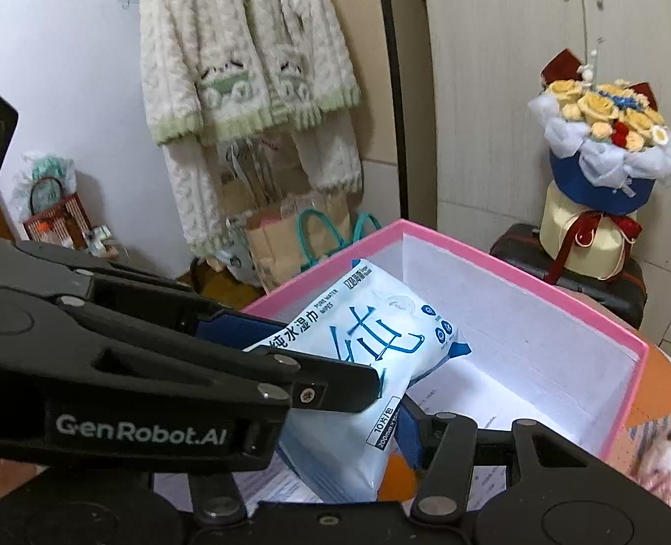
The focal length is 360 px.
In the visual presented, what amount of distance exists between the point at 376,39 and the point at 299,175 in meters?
0.566

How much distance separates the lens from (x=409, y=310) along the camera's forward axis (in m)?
0.166

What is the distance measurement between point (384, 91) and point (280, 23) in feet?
1.142

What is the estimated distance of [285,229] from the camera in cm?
102.3

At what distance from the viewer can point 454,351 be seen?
0.171 meters

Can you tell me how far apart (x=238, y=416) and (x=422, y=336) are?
104mm

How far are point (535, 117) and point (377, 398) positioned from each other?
532mm

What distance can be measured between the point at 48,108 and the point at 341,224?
1092 millimetres

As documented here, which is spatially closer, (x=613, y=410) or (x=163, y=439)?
(x=163, y=439)

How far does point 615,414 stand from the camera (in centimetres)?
14.1

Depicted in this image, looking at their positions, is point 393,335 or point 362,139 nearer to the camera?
point 393,335

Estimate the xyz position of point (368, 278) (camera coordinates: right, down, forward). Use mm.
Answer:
(15, 3, 176)

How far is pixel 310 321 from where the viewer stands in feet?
0.488

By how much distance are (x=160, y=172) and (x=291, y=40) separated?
2.516ft

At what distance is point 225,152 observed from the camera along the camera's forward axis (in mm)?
1325

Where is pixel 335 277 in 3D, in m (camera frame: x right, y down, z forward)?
(0.000, 0.003, 0.254)

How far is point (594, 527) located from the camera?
36 mm

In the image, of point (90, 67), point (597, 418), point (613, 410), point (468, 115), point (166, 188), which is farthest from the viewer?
point (166, 188)

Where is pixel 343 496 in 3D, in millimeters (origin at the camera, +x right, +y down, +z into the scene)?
(4, 81, 117)

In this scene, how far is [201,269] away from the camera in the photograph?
1552mm

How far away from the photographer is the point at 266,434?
7.2 cm

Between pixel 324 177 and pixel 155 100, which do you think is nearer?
pixel 155 100

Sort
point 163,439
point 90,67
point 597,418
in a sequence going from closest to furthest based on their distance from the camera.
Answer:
point 163,439 < point 597,418 < point 90,67
